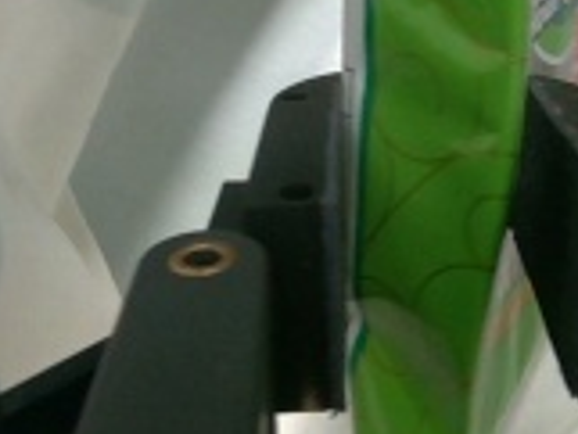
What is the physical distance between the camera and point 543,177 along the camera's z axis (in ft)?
0.300

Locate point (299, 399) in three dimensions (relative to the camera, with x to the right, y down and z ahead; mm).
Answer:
(1, 20, 86)

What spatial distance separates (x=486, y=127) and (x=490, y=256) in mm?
16

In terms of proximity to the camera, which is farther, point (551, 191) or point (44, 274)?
point (44, 274)

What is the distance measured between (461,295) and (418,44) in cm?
3.1

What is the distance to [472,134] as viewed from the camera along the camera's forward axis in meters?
0.088

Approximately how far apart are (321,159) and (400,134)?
0.40 inches

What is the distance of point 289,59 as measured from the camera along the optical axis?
0.259 meters

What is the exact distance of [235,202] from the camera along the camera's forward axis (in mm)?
88

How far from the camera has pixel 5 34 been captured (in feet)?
0.575

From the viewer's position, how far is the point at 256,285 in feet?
0.239

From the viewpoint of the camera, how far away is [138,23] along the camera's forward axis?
256 mm

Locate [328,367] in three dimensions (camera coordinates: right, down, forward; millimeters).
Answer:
(4, 16, 85)

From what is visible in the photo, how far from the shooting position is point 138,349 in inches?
2.61

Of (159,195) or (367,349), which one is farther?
(159,195)

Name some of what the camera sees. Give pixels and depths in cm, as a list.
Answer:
- bag (70, 1): 19.8 cm
- edge-on packet (443, 91): 8.7 cm

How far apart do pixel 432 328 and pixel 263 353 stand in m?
0.037

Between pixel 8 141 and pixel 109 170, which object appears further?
pixel 109 170
